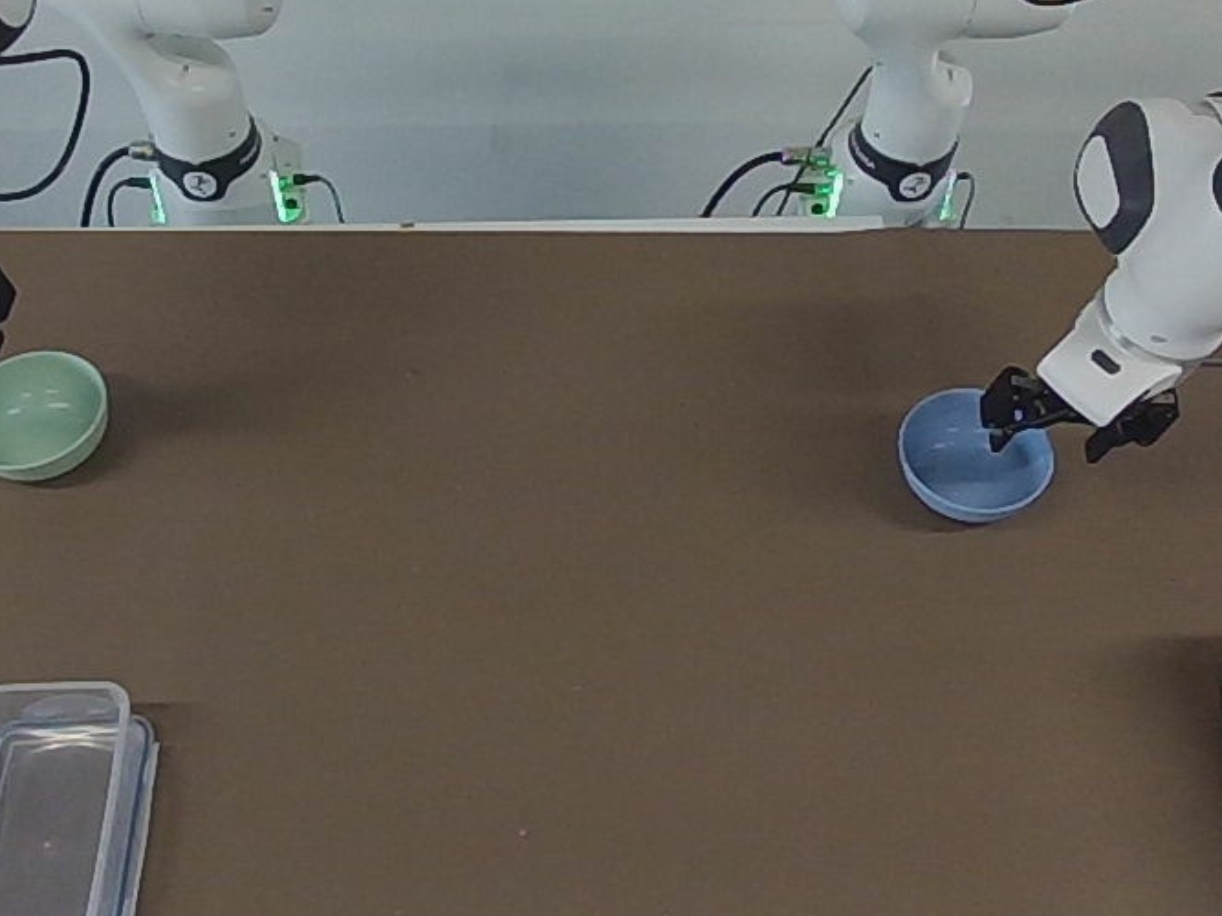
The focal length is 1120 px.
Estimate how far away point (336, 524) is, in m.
1.024
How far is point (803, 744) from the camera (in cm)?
91.2
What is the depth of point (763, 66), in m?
1.834
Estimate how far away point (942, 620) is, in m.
0.977
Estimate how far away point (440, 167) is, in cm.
195.4
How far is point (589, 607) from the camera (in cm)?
98.1
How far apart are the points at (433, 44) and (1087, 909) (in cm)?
147.2
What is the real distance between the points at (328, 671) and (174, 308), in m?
0.455
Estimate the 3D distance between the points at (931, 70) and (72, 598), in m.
0.999
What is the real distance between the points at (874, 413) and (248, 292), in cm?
65.9
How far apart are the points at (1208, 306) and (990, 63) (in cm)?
125.9
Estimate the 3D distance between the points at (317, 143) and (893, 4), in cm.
109.3
